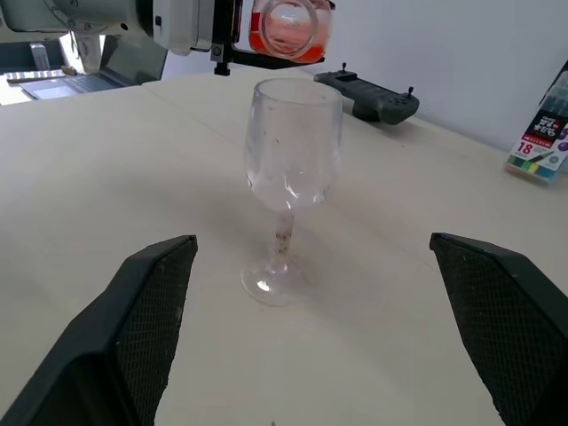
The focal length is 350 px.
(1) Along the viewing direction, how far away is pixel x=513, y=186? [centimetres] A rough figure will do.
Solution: 52 cm
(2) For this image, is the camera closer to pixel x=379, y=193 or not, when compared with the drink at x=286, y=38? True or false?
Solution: false
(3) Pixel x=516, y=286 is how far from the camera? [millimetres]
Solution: 69 mm
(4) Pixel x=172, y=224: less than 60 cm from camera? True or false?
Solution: true
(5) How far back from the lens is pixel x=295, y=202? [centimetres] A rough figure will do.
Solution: 24 cm
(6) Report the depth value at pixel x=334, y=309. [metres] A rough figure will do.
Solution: 0.30 m
